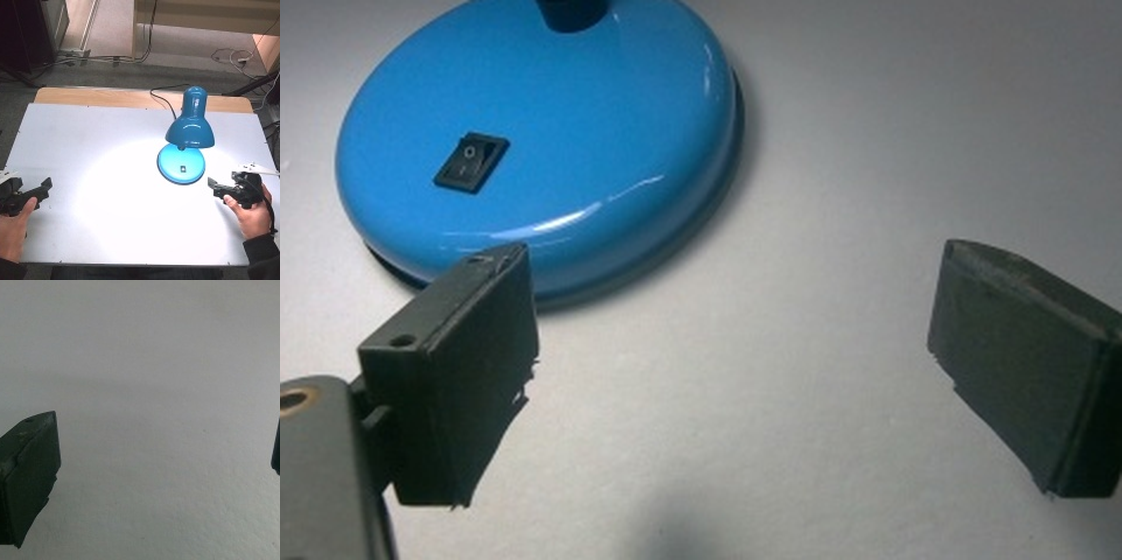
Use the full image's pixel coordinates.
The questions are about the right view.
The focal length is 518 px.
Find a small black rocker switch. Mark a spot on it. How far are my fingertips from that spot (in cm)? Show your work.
Where the fingertips would meet: pixel (737, 304), depth ≈ 11.2 cm
Small black rocker switch: pixel (473, 162), depth ≈ 15.5 cm
Ahead = object depth - fingertip depth = 15.5 - 11.2 = 4.3 cm
Right of the fingertips ≈ -7.6 cm
Down from the fingertips ≈ -4.0 cm
Total distance = √(ahead² + right² + down²) = √(4.3² + (-7.6)² + (-4.0)²) = 9.6 cm
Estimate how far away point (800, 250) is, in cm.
15.9
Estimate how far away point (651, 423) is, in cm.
13.7
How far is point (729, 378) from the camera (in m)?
0.141
